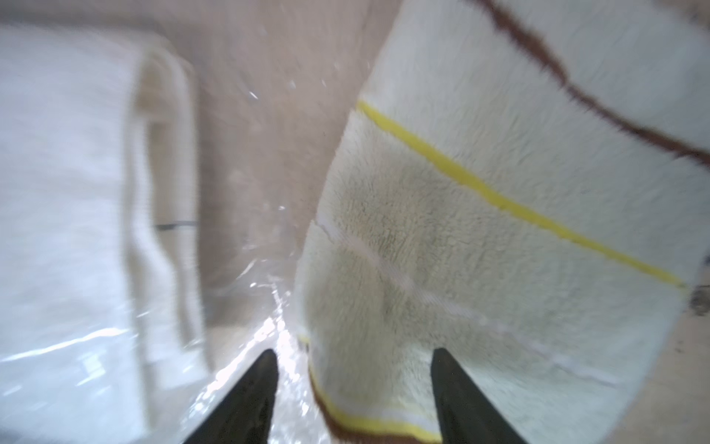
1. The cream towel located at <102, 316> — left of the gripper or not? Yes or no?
Yes
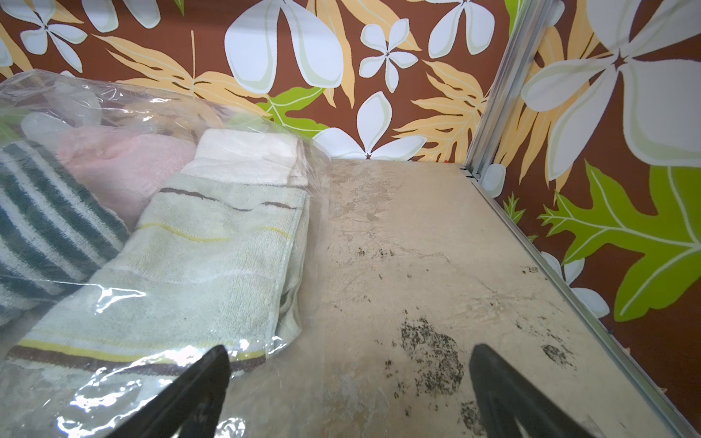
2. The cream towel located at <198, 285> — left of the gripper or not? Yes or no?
Yes
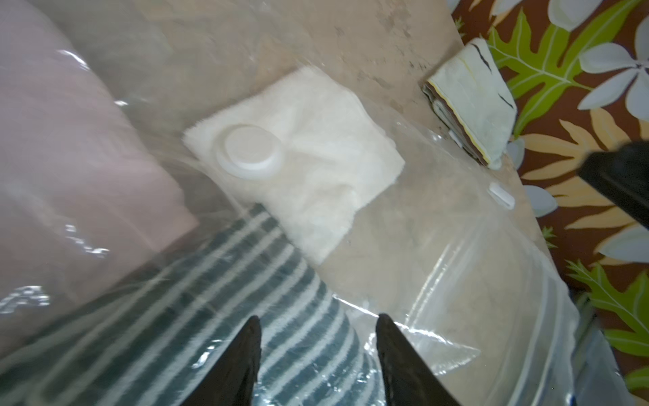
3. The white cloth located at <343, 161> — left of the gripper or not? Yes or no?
No
